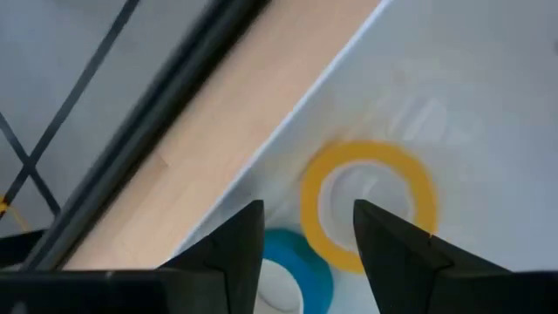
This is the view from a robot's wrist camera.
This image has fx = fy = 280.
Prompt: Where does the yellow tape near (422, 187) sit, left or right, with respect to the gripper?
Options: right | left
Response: right

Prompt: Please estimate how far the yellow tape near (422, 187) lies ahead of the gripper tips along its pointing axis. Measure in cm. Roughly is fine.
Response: 3 centimeters

